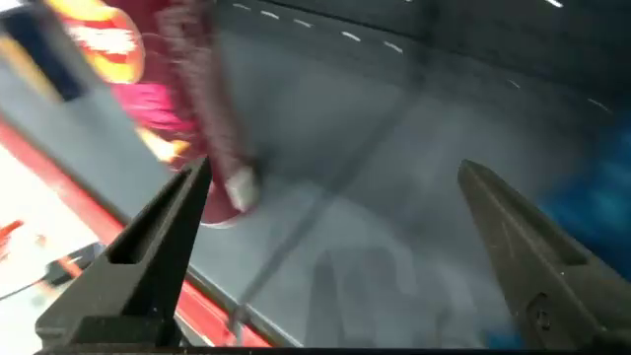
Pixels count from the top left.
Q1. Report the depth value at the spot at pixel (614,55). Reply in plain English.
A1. Maybe 251 millimetres.

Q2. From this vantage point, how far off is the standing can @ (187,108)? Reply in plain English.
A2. Somewhere near 191 millimetres.

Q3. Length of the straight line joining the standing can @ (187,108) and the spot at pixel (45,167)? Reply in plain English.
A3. About 282 millimetres, straight-line.

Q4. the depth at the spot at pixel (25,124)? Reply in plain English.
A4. That's 408 millimetres.

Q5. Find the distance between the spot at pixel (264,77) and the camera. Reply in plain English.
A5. Roughly 432 millimetres from the viewpoint.

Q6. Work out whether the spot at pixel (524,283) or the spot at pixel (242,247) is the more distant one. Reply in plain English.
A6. the spot at pixel (242,247)

